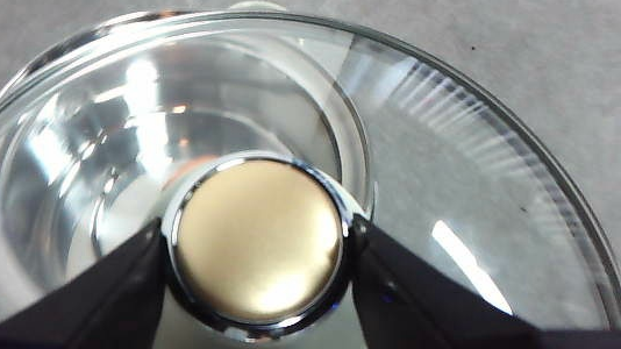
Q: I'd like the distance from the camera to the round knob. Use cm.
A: 11.1 cm.
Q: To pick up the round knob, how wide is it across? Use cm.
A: 4.2 cm.
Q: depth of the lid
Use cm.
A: 46.7 cm.
